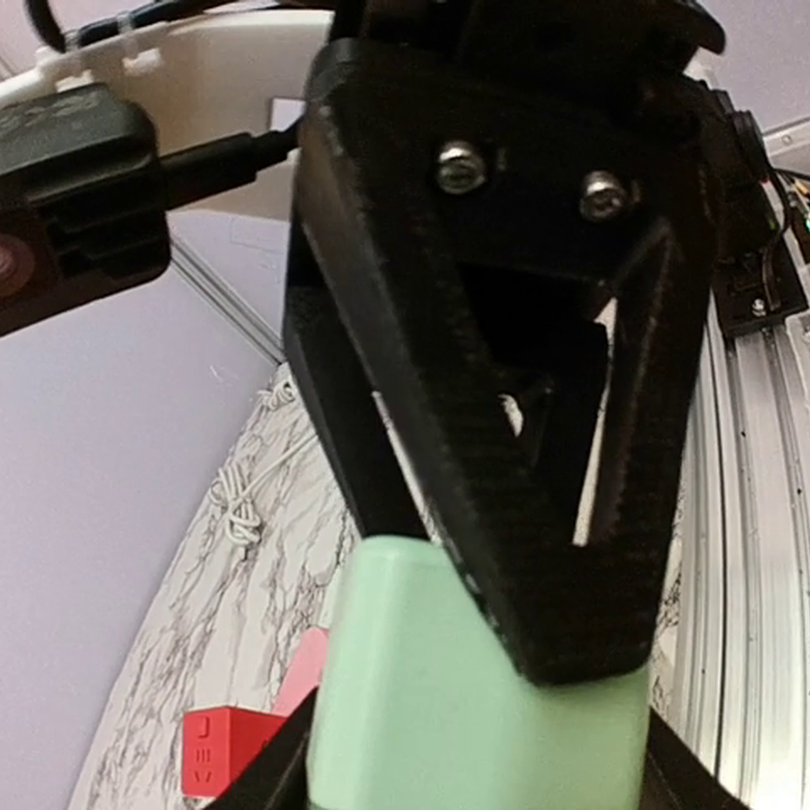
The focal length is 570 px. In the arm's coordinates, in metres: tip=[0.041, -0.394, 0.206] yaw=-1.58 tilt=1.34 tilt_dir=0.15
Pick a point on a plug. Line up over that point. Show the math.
Plug: at (458, 692)
Going straight down, the gripper lands at: (716, 808)
Offset right in the image: about 0.020 m (as if seen from straight overhead; perspective puts the point's pixel left of the landing spot)
Offset up in the image: about -0.012 m (as if seen from straight overhead; perspective puts the point's pixel above the landing spot)
Image right, in the arm's axes = (cos(yaw), sin(yaw)) = (cos(-1.58), sin(-1.58)) = (-0.009, -1.000)
Image up, in the arm's axes = (-sin(yaw), cos(yaw)) = (1.000, -0.009)
Move = offset right * image right + offset up * image up = 0.020 * (-0.009, -1.000) + (-0.012) * (1.000, -0.009) = (-0.012, -0.020) m
New position = tip + move = (0.041, -0.394) + (-0.012, -0.020) = (0.029, -0.414) m
Distance to move = sqrt((-0.012)^2 + (-0.020)^2) = 0.023 m
Lined up to begin with (within 0.02 m)? 0.023 >= 0.02, so no
